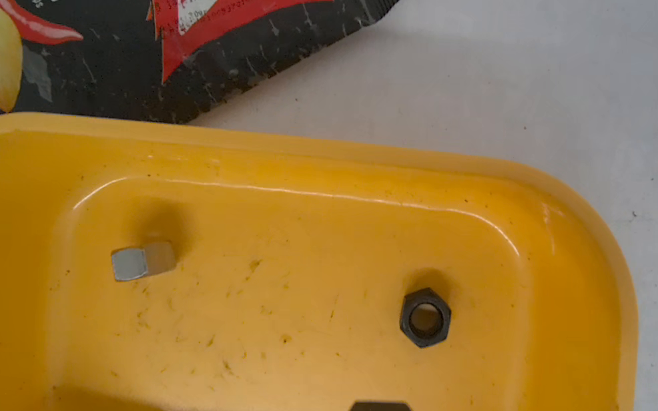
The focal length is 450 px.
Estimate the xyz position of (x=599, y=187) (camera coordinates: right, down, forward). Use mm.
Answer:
(123, -8, 190)

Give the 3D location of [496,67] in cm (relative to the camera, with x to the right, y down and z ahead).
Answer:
(7.7, -5.9, 19.4)

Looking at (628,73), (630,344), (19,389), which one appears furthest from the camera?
(19,389)

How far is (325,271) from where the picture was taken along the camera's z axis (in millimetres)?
207

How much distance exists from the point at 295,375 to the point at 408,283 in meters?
0.07

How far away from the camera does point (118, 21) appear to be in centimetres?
21.0

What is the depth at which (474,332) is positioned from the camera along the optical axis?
0.20 metres

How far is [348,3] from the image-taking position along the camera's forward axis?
0.640ft

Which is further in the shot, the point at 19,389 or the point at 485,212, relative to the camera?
the point at 19,389

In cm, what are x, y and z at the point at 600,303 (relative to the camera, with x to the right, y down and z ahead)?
(9.2, 3.1, 14.2)

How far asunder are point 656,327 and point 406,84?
154 mm

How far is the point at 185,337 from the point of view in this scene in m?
0.22

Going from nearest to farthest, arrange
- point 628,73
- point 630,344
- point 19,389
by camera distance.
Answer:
1. point 630,344
2. point 628,73
3. point 19,389

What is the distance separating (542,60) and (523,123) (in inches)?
1.10

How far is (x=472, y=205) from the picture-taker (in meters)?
0.19

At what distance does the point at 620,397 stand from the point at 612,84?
0.415 ft

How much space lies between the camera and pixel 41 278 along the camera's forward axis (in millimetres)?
220

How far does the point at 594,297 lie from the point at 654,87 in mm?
105

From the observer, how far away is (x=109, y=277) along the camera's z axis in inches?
8.74

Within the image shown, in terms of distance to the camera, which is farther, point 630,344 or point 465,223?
point 465,223

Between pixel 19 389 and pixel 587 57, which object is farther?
pixel 19 389

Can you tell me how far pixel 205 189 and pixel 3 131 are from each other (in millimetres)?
75

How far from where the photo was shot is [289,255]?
209 mm
